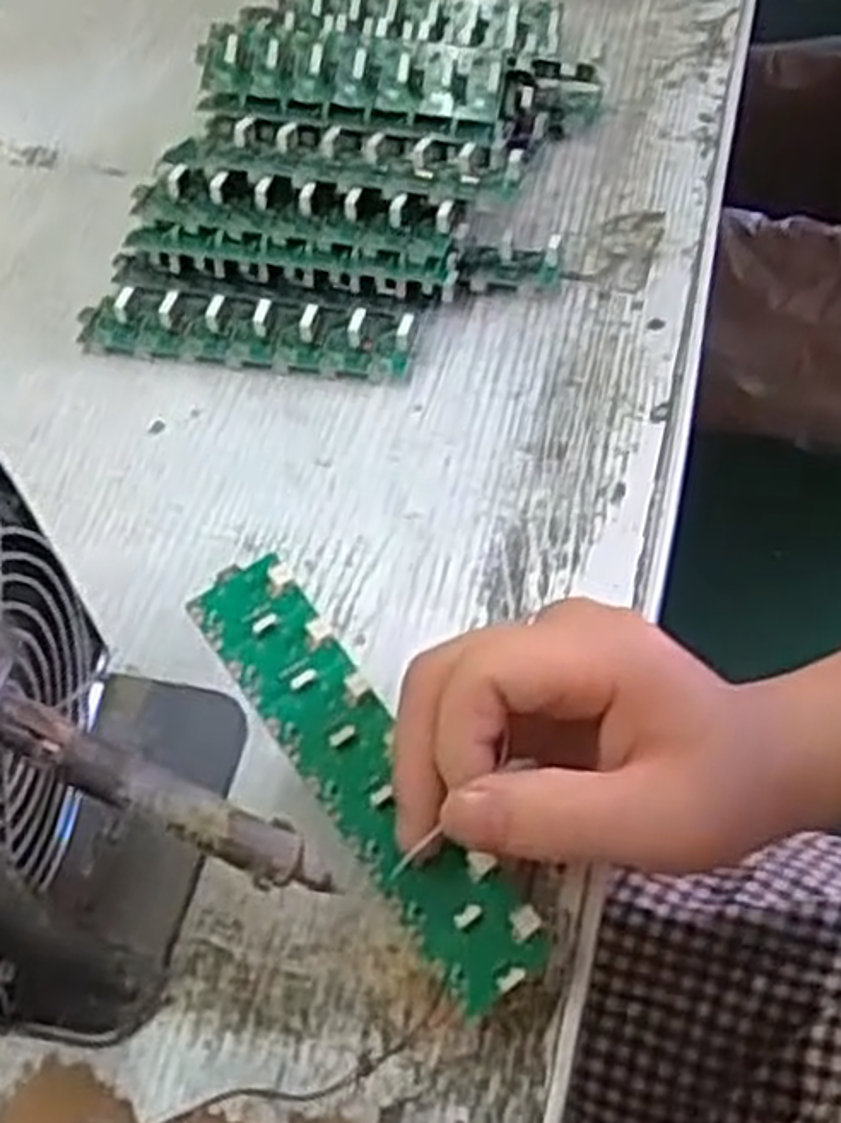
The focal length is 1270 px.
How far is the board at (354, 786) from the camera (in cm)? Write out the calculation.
Edges: (224, 570), (525, 983)
Physical size ≈ 14.1 cm
Size in pixels = √((525 - 224)² + (983 - 570)²) = 511 px
Depth = focal length · physical size / size in pixels = 1270 · 14.1 / 511 = 35.0 cm
